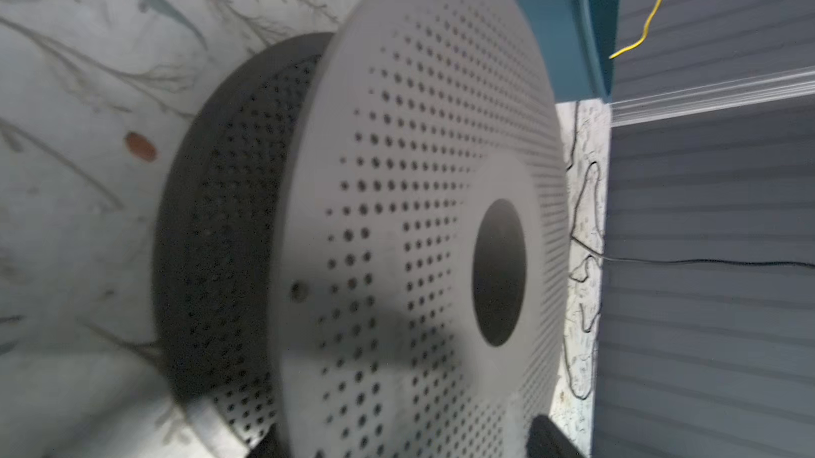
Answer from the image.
Question: With sorted(objs, key=lambda o: o.x), would the grey perforated plastic spool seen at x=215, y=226 appear after or before a detection at the image's centre column?
Answer: Before

Question: From the wrist camera's view, if the gripper slides left, is it moving away from or toward the grey perforated plastic spool?
Answer: Toward

